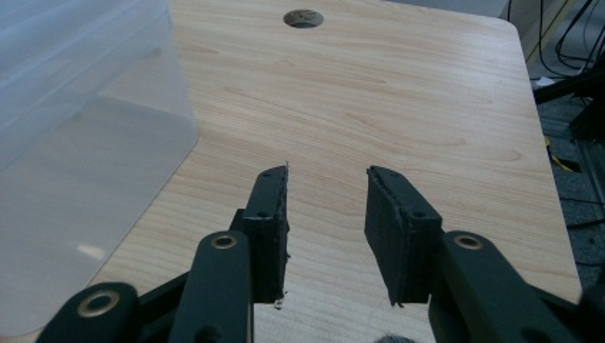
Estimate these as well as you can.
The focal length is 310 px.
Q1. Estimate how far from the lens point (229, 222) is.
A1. 20.1cm.

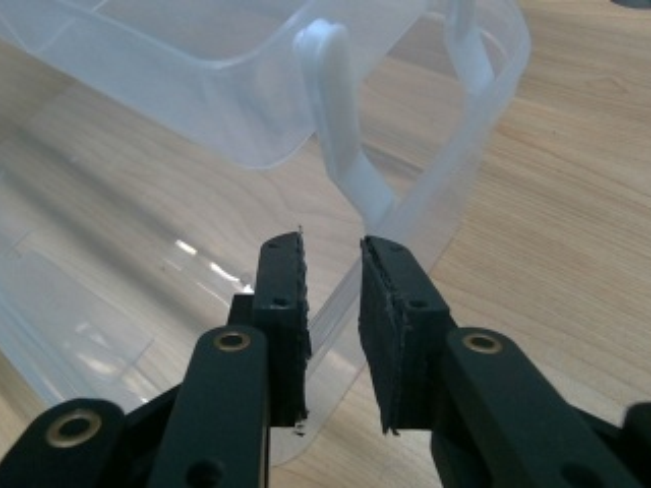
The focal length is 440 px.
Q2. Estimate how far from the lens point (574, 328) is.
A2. 19.9cm.

